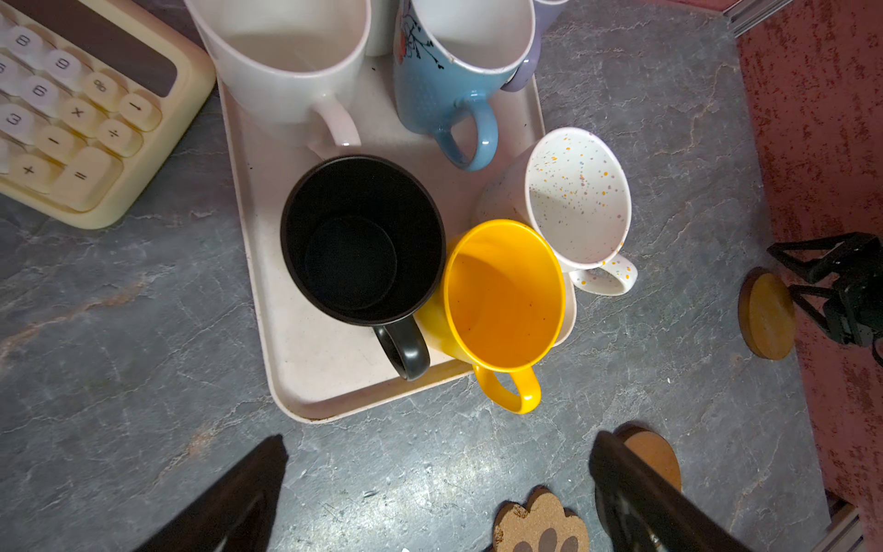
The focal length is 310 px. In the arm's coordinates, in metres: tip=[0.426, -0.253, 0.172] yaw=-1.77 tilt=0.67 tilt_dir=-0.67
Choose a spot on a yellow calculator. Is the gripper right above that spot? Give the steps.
Yellow calculator: pixel (72, 109)
Spot straight below the gripper: (366, 369)
Offset right in the image ~ -0.171 m
Offset up in the image ~ 0.149 m
Image right, in the arm's axes = (cos(yaw), sin(yaw)) = (cos(-1.77), sin(-1.77)) = (-0.198, -0.980)
Image up, in the arm's axes = (-sin(yaw), cos(yaw)) = (0.980, -0.198)
Move = offset right * image right + offset up * image up = -0.171 * (-0.198, -0.980) + 0.149 * (0.980, -0.198) = (0.180, 0.138) m
Goal = tip + move = (0.426, -0.253) + (0.180, 0.138) = (0.606, -0.115) m
Distance to move = sqrt(0.180**2 + 0.138**2) = 0.227 m
Lined up (within 0.02 m)? 0.227 >= 0.02, so no
